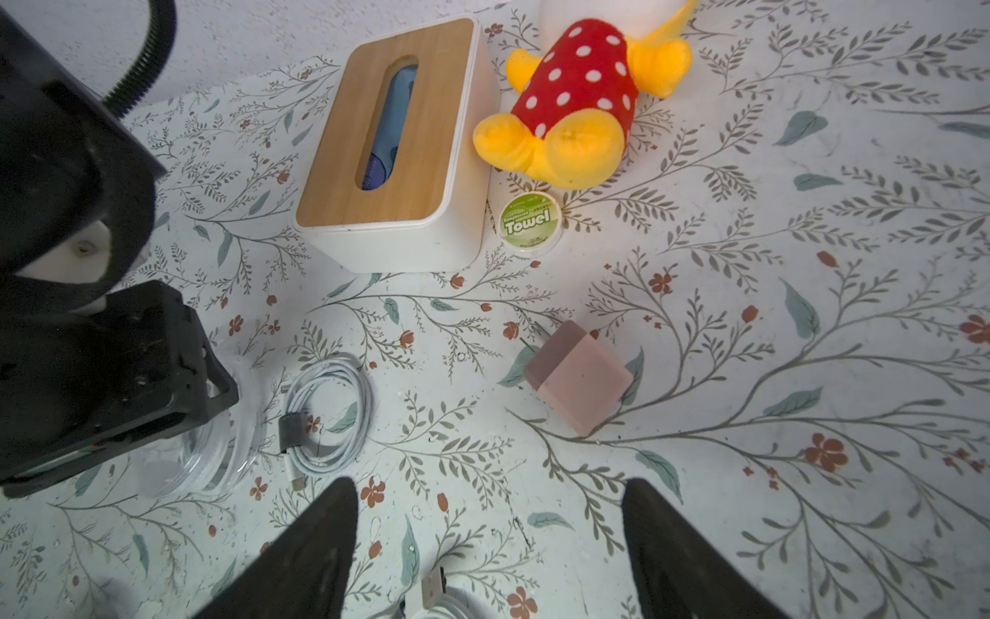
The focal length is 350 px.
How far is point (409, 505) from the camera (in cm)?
21.3
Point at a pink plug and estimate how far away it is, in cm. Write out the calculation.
Position in the image: (575, 375)
Endpoints: (550, 405), (605, 349)
Size in the image = √((605 - 550)² + (405 - 349)²) = 78 px
Actual size ≈ 4.1 cm
Distance from the camera = focal length · actual size / size in the image = 350 · 4.1 / 78 = 18.4 cm
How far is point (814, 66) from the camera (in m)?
0.235
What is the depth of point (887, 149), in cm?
20.4
